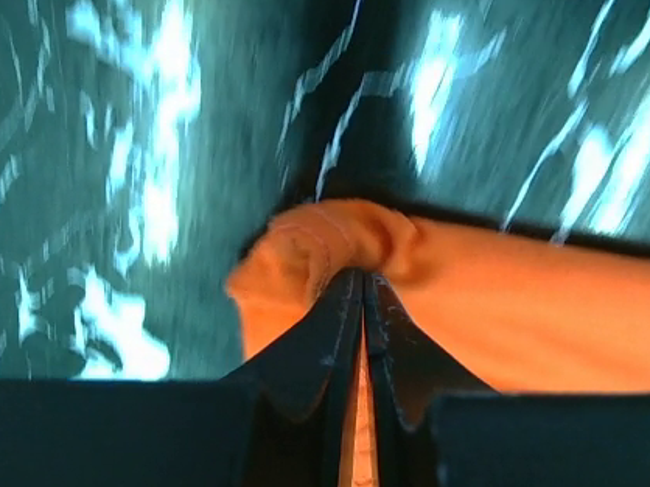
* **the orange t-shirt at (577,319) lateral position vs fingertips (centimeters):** right 6
